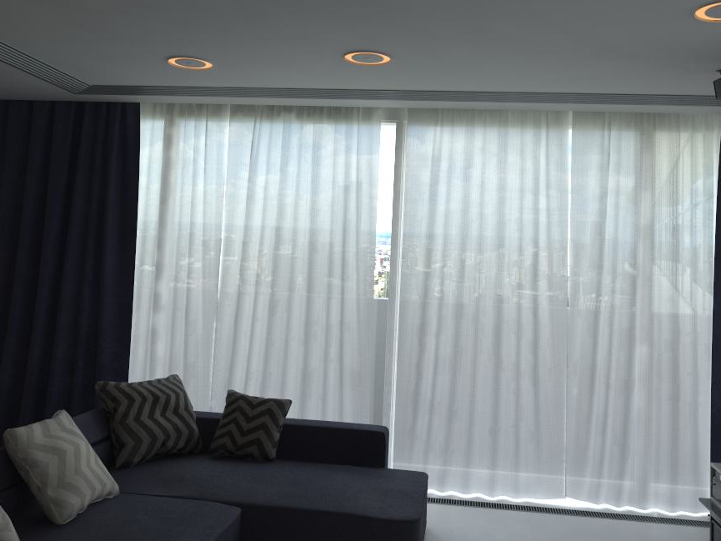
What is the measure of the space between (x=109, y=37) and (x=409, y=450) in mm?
3150

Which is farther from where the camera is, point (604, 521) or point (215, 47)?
point (604, 521)

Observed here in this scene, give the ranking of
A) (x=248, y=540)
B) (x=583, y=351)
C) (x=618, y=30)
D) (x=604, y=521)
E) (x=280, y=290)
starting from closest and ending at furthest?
(x=618, y=30) < (x=248, y=540) < (x=604, y=521) < (x=583, y=351) < (x=280, y=290)

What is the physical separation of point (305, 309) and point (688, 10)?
3147 mm

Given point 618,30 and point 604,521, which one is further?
point 604,521

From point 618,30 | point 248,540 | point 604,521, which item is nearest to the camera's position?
point 618,30

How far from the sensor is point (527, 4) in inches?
114

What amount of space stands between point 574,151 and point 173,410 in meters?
3.02

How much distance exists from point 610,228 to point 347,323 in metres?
1.88

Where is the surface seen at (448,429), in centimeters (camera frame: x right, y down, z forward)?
(58, 104, 496)

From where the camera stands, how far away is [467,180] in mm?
4919

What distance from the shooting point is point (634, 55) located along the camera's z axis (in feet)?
11.5

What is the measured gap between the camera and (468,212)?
4931mm

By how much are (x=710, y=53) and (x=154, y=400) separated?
349cm

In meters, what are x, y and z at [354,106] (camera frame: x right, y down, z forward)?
(-0.04, -1.13, 5.00)

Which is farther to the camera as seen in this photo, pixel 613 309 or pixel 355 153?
pixel 355 153

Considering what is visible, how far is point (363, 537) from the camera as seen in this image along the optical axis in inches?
142

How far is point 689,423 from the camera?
4.78 m

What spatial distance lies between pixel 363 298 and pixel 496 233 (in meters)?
1.01

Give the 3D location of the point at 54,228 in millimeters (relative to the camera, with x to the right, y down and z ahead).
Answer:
(-2193, -303, 5328)

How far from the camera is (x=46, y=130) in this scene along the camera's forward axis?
17.7ft

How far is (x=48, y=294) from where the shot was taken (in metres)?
5.35

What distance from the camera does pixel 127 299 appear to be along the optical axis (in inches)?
209
